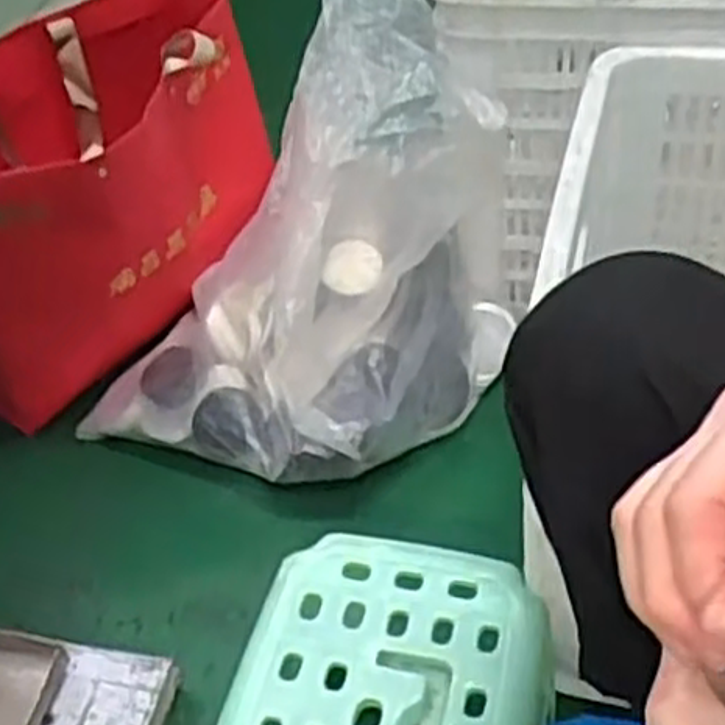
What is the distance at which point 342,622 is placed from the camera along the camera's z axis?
0.685m

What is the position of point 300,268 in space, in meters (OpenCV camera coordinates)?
(-0.051, -0.076, 0.870)

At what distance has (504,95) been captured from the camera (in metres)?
0.887

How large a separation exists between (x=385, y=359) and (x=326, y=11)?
0.297m

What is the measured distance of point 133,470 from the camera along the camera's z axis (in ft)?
3.216

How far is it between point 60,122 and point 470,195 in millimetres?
415

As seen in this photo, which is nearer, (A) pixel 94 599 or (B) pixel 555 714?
(B) pixel 555 714

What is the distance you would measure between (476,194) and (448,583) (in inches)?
15.94

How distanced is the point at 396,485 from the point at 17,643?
34.5cm

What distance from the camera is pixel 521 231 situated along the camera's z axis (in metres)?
1.032

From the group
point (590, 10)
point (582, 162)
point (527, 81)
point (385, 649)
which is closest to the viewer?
point (385, 649)

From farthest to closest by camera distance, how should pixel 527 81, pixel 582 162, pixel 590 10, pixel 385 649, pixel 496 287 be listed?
pixel 496 287, pixel 527 81, pixel 590 10, pixel 582 162, pixel 385 649

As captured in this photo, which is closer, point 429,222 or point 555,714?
point 555,714

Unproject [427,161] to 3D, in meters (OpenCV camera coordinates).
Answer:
(0.055, -0.170, 0.911)

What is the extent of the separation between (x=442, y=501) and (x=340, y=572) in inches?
10.44

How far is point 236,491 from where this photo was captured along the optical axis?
0.969 metres

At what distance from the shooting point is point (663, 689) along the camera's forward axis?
36.3cm

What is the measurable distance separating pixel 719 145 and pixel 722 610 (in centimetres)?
67.3

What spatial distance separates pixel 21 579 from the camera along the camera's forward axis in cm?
88.9

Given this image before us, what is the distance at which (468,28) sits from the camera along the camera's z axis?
0.870m

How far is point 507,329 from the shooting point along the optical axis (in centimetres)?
106.7

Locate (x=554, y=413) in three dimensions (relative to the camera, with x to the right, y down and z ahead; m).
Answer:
(0.085, 0.023, 0.477)

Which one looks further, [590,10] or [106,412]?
[106,412]
